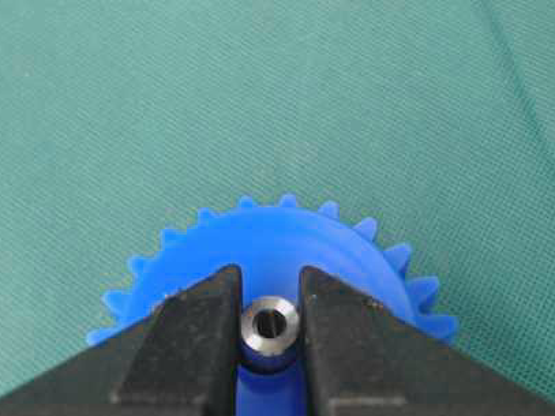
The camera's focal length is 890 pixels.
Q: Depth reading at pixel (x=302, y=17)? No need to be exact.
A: 257 millimeters
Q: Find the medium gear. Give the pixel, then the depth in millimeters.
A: (x=288, y=243), 176 millimeters
